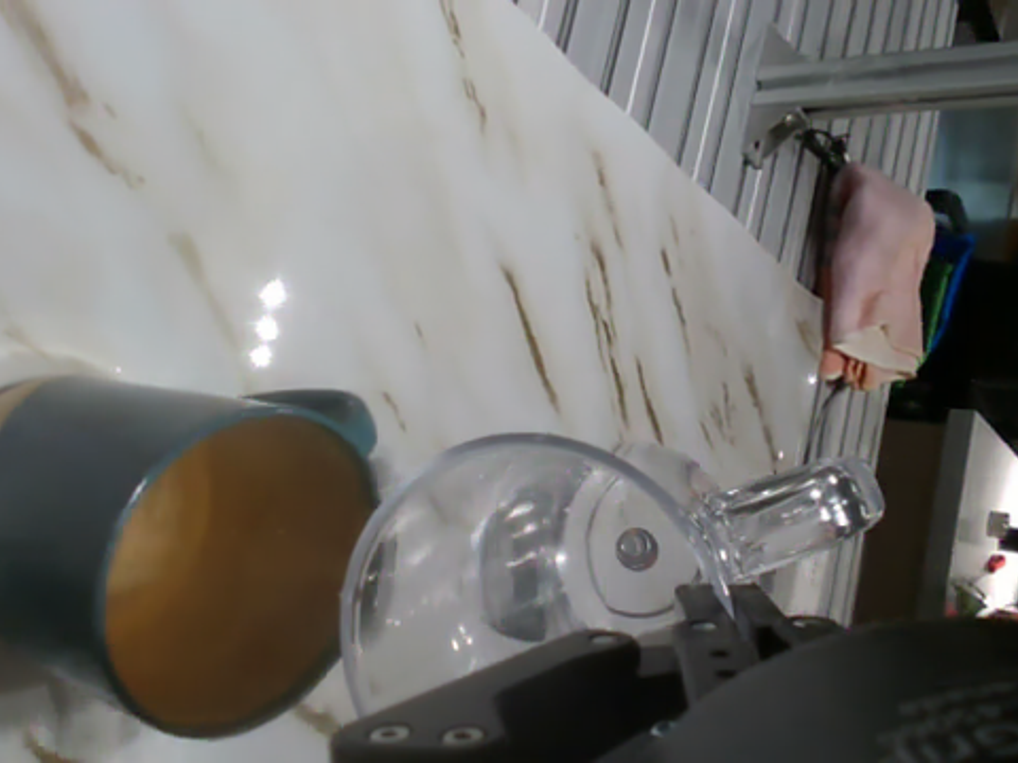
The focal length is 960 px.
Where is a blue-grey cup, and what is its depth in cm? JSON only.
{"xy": [149, 613], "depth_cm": 30.2}
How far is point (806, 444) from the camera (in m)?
0.83
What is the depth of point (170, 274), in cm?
32.7
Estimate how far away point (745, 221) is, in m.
0.69
